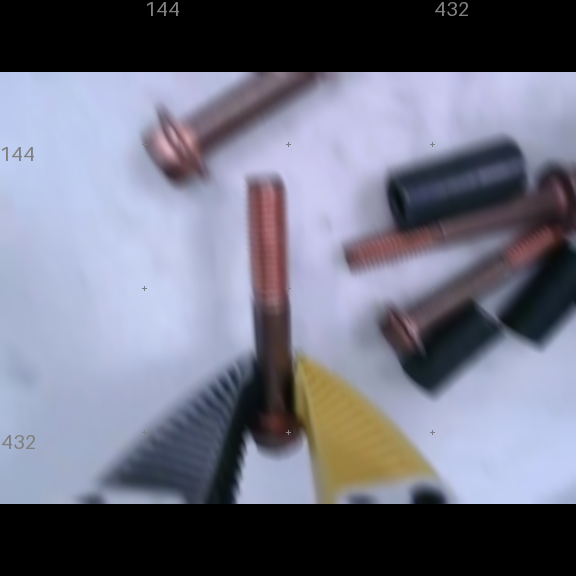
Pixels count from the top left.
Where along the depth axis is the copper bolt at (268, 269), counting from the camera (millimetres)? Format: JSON {"answer_mm": 96}
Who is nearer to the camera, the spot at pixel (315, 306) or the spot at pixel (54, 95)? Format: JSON {"answer": "spot at pixel (54, 95)"}
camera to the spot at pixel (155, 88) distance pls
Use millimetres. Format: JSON {"answer_mm": 104}
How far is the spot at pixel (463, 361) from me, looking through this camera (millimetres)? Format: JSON {"answer_mm": 140}
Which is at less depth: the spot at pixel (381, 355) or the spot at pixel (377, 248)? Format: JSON {"answer": "spot at pixel (377, 248)"}
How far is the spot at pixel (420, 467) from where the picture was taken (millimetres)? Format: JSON {"answer_mm": 79}
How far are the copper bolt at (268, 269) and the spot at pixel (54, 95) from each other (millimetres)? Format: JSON {"answer_mm": 70}
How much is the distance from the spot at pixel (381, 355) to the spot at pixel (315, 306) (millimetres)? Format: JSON {"answer_mm": 35}
